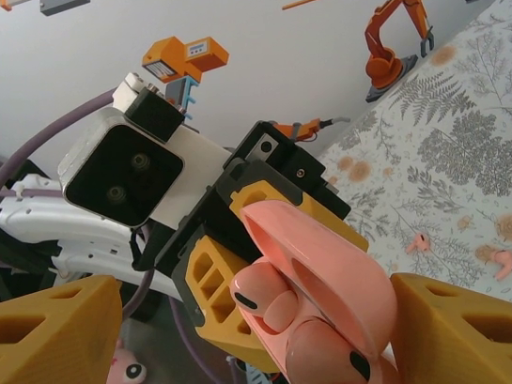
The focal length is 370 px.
Before approaching the salmon-pink charging case @ (342, 287), how far must I move horizontally and vertically to be lined up?
0.019 meters right, then 0.013 meters up.
How much farther forward along the approach axis is the earbud @ (259, 287) than the fingertips?
~0.011 meters.
how much do we shift the wrist sideways to center the fingers on the earbud @ (259, 287)
0.002 meters right.
